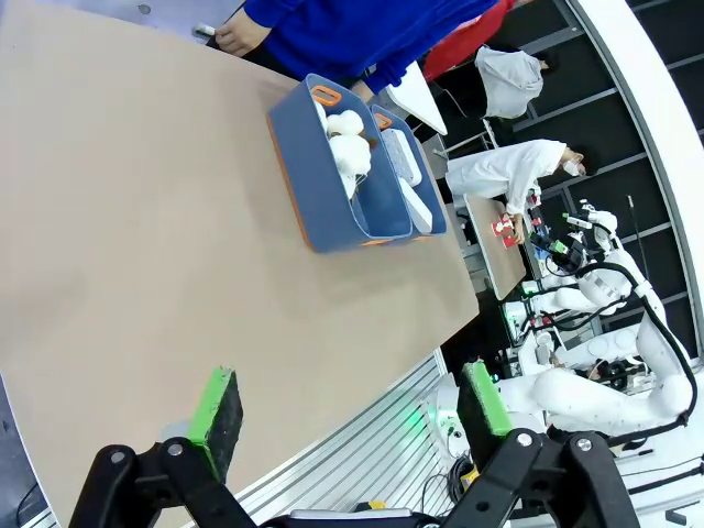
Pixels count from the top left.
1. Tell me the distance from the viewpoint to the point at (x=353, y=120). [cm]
It's roughly 65.8 centimeters from the lens.
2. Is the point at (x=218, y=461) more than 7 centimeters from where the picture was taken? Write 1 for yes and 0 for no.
1
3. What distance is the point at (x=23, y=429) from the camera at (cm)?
Its depth is about 21.6 centimeters.
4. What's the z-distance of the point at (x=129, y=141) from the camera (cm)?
Its depth is about 37.9 centimeters.
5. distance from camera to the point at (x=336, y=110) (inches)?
Estimated at 27.6 inches.
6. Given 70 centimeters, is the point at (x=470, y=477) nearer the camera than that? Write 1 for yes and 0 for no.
0
